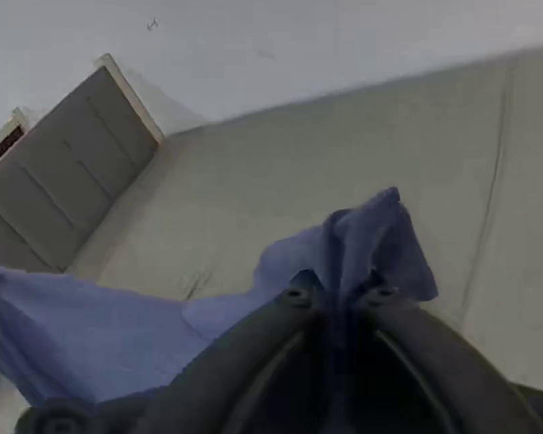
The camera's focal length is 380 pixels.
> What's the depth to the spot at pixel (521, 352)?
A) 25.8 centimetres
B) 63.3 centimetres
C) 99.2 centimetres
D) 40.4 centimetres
D) 40.4 centimetres
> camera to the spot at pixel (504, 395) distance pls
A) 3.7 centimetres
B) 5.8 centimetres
B) 5.8 centimetres
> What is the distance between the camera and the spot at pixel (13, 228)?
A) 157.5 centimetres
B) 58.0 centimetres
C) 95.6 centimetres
C) 95.6 centimetres
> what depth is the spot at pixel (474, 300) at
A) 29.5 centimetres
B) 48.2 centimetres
B) 48.2 centimetres
